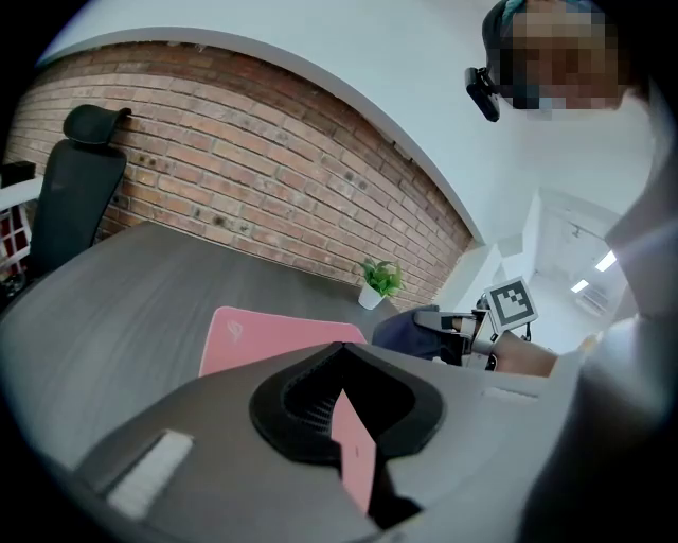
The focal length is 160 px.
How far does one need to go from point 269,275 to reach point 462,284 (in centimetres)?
135.1

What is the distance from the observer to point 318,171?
1.794ft

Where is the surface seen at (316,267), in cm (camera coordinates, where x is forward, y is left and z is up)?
(72.5, 11.6, -0.4)

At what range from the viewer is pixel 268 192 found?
0.52m

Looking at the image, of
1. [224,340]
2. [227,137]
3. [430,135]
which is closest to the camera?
[224,340]

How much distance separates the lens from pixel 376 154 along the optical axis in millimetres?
587

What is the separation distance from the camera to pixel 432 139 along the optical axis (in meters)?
0.49

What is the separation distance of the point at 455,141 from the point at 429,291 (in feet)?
3.36

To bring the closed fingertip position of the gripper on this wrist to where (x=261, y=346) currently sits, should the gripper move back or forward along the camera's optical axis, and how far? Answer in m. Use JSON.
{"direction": "forward", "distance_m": 0.171}

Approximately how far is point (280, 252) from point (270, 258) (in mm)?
46

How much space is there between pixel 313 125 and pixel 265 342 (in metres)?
0.69

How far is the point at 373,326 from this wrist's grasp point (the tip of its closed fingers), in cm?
49.6

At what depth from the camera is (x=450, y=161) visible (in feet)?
1.85

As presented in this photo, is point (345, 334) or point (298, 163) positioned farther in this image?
point (298, 163)

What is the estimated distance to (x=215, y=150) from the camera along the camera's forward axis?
384mm

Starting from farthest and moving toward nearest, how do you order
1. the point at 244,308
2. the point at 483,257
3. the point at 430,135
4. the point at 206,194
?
the point at 483,257, the point at 430,135, the point at 206,194, the point at 244,308

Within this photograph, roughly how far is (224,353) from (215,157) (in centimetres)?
59.8

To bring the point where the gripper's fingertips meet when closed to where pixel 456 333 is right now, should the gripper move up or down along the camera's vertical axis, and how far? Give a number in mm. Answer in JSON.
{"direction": "down", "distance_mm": 50}

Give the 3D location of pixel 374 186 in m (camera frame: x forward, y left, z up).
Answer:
(0.651, -0.144, 0.355)

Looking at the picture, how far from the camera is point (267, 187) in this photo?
0.51 m

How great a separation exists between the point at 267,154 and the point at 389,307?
2.840 ft

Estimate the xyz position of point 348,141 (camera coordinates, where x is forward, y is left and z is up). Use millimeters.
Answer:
(528, -25, 488)

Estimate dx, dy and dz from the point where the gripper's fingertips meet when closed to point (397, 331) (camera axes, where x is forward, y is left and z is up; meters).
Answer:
(0.161, -0.095, -0.065)

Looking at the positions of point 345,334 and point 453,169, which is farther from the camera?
point 453,169

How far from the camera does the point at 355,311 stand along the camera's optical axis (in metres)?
0.60

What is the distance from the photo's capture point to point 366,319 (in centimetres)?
58.3

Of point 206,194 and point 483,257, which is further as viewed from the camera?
point 483,257
